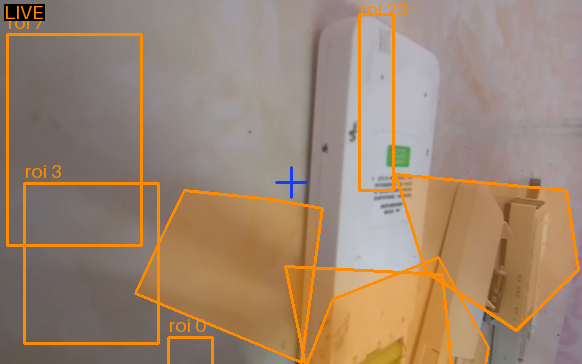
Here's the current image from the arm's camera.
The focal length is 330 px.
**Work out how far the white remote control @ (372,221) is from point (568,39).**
Approximately 39.7 cm.

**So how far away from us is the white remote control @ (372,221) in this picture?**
10.8 cm.

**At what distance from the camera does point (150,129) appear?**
I'd say 7.9 cm.

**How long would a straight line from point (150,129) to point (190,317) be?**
I get 4.5 cm.

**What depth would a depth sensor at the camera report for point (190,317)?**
That's 8.7 cm.

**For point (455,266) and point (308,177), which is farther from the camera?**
That's point (455,266).

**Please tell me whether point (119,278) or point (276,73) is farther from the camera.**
Point (276,73) is the farther one.

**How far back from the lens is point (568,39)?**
That's 34.2 cm.

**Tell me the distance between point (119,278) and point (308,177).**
That's roughly 6.0 cm.

